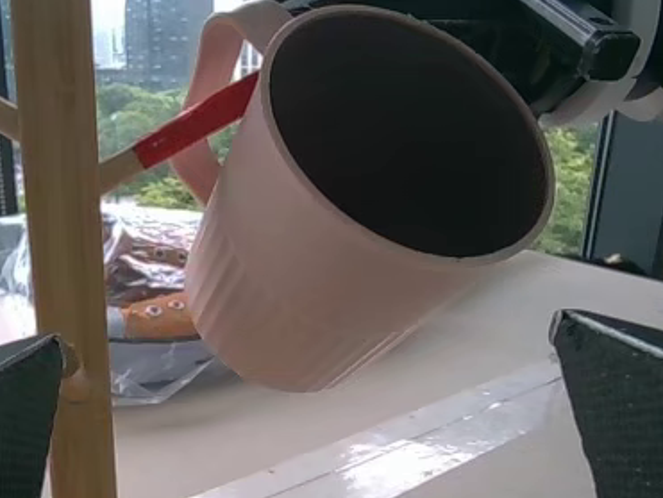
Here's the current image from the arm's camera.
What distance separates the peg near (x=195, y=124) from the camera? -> 18.9cm
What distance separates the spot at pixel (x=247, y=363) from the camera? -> 19.2cm
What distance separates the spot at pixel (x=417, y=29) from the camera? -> 17.3cm
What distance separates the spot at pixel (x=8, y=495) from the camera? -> 7.3cm
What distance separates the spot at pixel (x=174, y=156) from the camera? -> 20.6cm
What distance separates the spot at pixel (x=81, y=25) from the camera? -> 18.3cm
